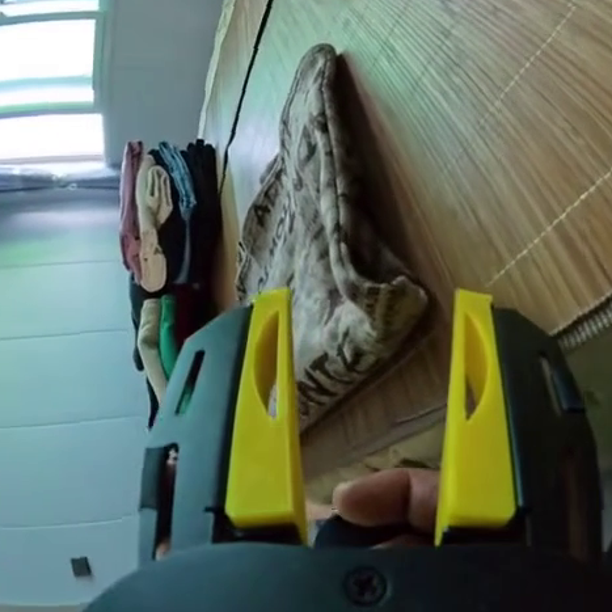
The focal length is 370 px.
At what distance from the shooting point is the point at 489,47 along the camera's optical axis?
17.4 cm

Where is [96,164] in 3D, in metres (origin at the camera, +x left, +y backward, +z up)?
(1.936, -2.957, 1.248)

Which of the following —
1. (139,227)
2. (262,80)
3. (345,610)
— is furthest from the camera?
(139,227)

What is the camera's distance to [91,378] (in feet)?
7.991

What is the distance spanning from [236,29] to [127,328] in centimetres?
225.9

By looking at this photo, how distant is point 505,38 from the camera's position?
0.529 feet

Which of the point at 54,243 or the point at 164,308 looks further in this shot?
the point at 54,243

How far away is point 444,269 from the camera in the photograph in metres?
0.223

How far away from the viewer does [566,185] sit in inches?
5.42

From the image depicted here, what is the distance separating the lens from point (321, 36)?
1.381 feet

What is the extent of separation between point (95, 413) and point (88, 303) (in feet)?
2.875

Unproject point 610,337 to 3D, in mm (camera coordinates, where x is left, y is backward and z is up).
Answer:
(-132, -123, -14)

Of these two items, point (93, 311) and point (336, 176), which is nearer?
point (336, 176)

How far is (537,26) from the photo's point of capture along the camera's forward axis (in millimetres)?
139

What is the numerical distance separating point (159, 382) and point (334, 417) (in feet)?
3.308

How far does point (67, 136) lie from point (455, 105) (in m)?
3.660

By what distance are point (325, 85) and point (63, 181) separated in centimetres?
345.5

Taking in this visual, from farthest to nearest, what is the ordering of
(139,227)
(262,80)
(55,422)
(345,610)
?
(55,422) → (139,227) → (262,80) → (345,610)

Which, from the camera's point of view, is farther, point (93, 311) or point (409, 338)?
point (93, 311)

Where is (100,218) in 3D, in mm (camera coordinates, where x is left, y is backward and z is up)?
(1897, -3079, 783)

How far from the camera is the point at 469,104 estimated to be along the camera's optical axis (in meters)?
0.194

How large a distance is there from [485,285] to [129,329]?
113.98 inches

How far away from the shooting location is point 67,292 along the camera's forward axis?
2.691 metres
